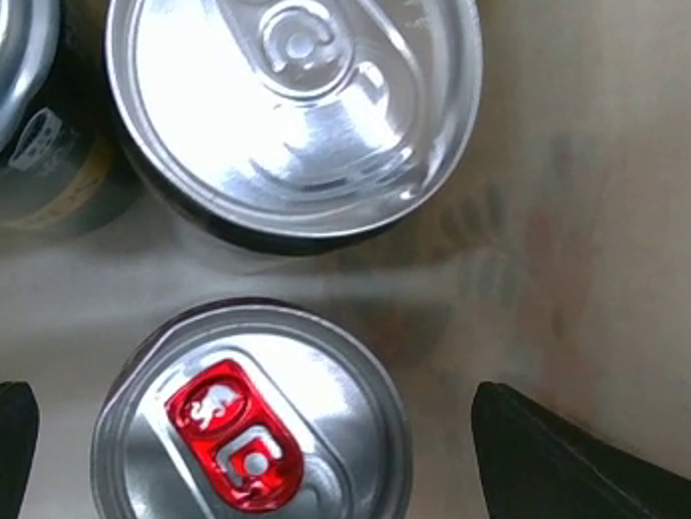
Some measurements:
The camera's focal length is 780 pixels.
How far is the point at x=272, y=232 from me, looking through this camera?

0.111m

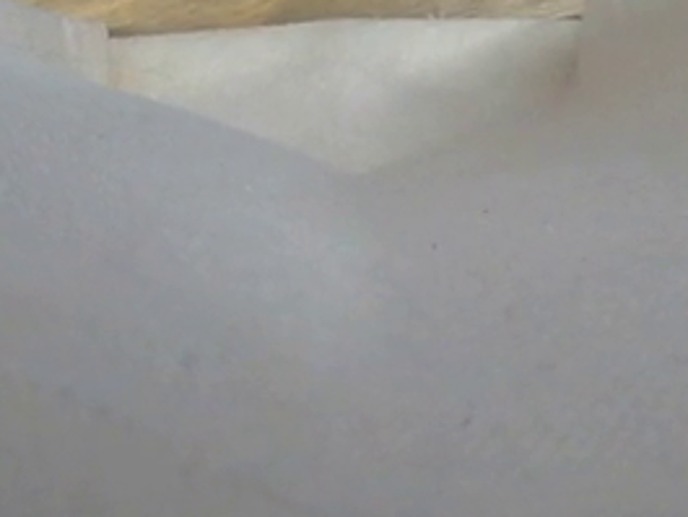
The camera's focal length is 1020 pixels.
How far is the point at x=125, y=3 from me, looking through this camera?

0.256m

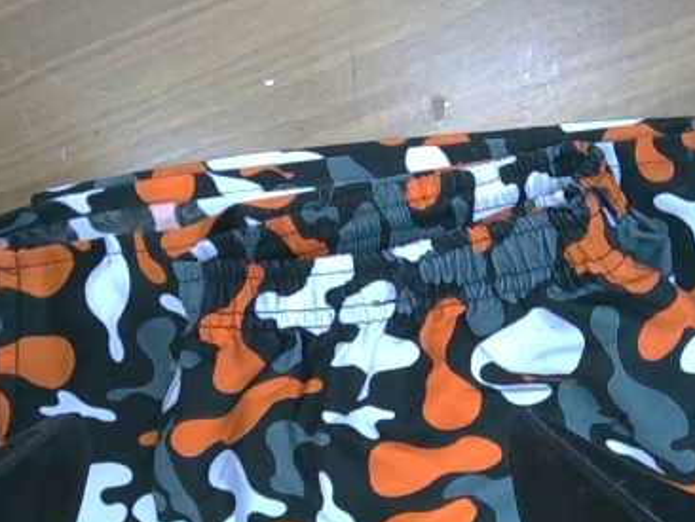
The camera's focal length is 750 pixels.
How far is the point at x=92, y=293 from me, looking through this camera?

0.302m

